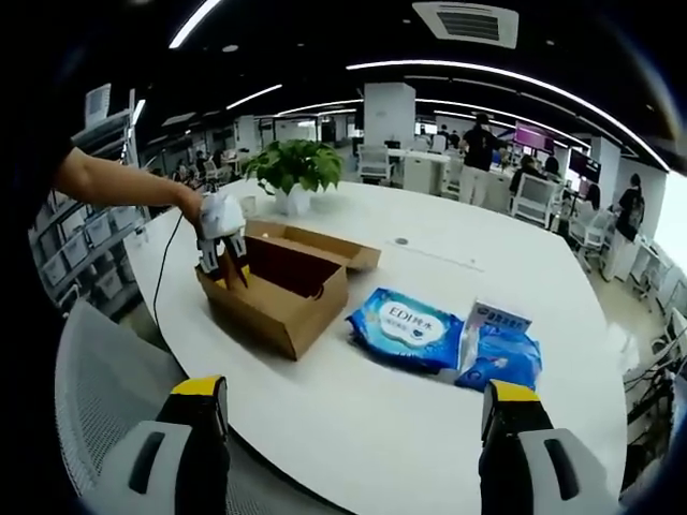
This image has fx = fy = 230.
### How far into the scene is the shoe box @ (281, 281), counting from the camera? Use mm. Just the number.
486

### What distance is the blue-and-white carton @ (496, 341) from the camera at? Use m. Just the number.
0.273

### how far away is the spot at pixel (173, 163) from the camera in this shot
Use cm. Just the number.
386.9

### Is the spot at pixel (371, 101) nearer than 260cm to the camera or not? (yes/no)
No.

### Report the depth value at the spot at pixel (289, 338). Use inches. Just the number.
11.7

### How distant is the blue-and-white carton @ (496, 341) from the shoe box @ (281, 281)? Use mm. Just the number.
431

